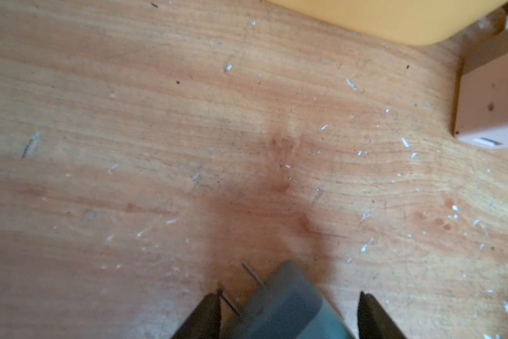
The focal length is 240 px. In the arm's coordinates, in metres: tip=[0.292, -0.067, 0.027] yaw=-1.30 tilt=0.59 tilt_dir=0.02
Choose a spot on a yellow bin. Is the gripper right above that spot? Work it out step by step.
Yellow bin: at (409, 2)
Where the gripper would land: (286, 304)
Error right in the picture ≈ 0.042 m
Error up in the picture ≈ 0.107 m
Picture right, in the arm's axes = (cos(yaw), sin(yaw)) = (cos(-1.30), sin(-1.30)) = (0.267, -0.964)
Picture up, in the arm's axes = (-sin(yaw), cos(yaw)) = (0.964, 0.267)
Move = error right × picture right + error up × picture up = 0.042 × (0.267, -0.964) + 0.107 × (0.964, 0.267) = (0.114, -0.012) m
New position = tip + move = (0.292, -0.067) + (0.114, -0.012) = (0.406, -0.079) m
Length of the move = √(0.114² + (-0.012)²) = 0.115 m
Lined up (within 0.02 m)? 0.115 ≥ 0.02, so no
